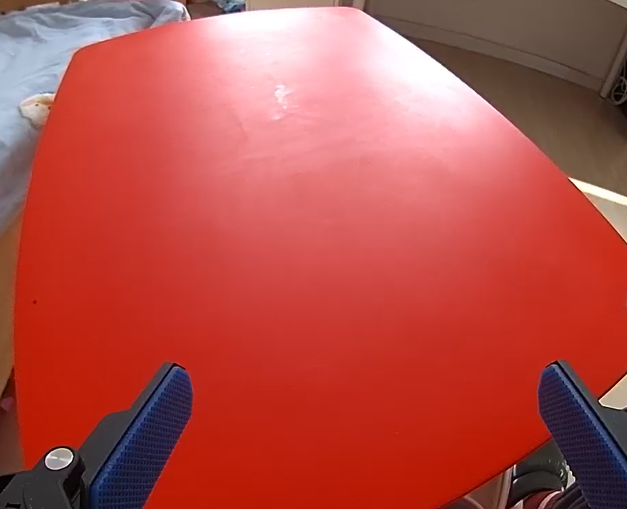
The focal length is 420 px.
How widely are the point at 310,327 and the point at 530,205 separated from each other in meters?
0.24

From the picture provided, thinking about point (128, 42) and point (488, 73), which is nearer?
point (128, 42)

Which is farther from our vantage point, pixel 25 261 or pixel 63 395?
pixel 25 261

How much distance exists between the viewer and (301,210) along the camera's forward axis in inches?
13.15

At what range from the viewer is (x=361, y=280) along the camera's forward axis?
29.1 cm

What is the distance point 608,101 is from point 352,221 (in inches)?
83.07

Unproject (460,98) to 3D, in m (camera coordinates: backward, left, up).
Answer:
(-0.476, -0.179, 0.195)

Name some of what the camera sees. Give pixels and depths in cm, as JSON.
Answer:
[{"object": "red bench", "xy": [307, 233], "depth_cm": 31.7}]

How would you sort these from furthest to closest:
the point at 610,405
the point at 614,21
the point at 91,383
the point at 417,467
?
the point at 614,21
the point at 610,405
the point at 91,383
the point at 417,467

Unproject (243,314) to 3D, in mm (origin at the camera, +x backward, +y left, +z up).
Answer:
(-270, 46, -38)

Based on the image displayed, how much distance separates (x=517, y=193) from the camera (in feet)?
1.20

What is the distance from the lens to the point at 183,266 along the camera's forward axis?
29.3 centimetres

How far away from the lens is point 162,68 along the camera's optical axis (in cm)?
49.4

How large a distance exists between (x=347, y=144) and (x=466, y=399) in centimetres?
26.1

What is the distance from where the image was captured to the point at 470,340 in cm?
26.2

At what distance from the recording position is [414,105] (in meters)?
0.46

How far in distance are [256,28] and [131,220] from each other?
428 mm

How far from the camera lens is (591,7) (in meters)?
1.42
